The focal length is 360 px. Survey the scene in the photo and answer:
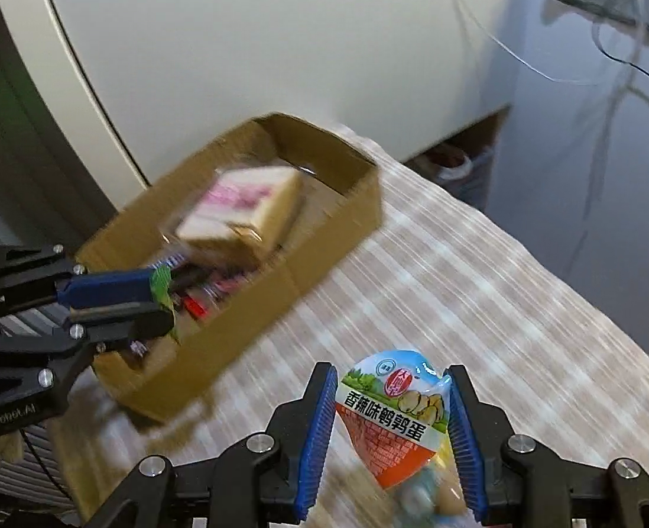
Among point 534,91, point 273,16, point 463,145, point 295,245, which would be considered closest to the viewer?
point 295,245

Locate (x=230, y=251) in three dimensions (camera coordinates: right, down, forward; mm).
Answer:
(-69, -9, 260)

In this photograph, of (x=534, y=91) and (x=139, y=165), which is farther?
(x=534, y=91)

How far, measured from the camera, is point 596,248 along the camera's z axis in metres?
0.585

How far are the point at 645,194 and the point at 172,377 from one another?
2.253 ft

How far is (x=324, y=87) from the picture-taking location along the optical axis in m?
0.386

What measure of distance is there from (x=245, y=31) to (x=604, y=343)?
40.8 centimetres

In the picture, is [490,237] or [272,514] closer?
[272,514]

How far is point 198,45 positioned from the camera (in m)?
0.278

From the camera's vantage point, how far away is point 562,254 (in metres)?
0.689

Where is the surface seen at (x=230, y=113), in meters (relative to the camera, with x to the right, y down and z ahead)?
(-0.101, -0.154, 0.346)

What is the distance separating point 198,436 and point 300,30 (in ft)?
1.236

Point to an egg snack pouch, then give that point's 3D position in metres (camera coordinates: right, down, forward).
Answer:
[396, 418], at (0.020, 0.046, 0.099)

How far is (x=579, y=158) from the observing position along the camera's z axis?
52.0 centimetres

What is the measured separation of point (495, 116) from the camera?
2.091 feet

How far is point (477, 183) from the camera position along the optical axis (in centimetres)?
76.9

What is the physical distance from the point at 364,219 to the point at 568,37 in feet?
1.616

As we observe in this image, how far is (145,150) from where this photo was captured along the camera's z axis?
0.315 m
